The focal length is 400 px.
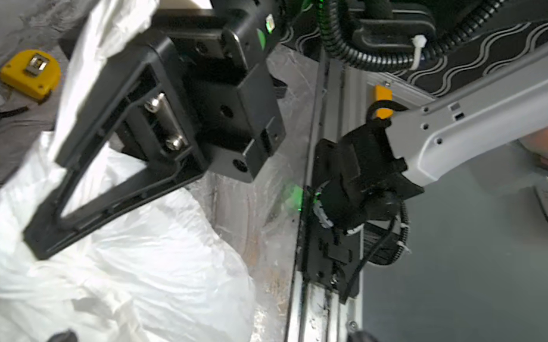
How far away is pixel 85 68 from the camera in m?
0.136

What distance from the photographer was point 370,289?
20.88 inches

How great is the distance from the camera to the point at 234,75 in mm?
153

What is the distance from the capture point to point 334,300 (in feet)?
1.650

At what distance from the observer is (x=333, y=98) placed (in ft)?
2.173

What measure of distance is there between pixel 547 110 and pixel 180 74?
1.079 ft

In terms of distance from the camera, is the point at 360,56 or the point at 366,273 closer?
the point at 360,56

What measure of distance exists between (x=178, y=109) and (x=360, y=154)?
315 millimetres

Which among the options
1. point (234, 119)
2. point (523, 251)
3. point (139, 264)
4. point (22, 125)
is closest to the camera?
point (234, 119)

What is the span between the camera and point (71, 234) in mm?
148

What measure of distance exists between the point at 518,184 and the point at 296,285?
1.539 ft

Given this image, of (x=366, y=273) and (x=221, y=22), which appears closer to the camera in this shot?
(x=221, y=22)

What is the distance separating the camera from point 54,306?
0.140 metres

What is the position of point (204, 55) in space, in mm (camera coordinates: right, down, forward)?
(-29, -44, 154)

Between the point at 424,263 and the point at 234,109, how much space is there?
1.616ft

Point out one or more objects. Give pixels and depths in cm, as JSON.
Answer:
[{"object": "yellow tape measure", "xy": [30, 76], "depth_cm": 42.9}]

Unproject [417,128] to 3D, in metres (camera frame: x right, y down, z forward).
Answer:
(0.135, -0.042, 0.413)

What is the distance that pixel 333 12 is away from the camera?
199 millimetres
